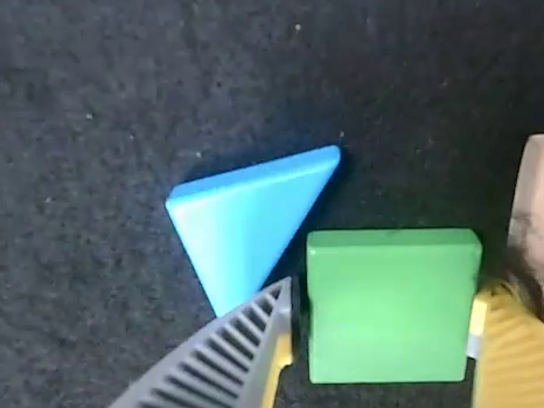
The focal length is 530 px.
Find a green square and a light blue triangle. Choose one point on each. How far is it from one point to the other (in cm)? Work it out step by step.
Green square: pixel (390, 290), depth ~ 11.1 cm
Light blue triangle: pixel (237, 219), depth ~ 10.5 cm
Gap in the image plane ~ 3.4 cm
Depth gap = 11.1 - 10.5 = 0.6 cm
Straight-line distance = sqrt(gap in the image plane**2 + depth gap**2) = sqrt(3.4**2 + 0.6**2) = 3.5 cm
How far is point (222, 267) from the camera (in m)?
0.110
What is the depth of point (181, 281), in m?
0.119
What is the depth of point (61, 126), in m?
0.101
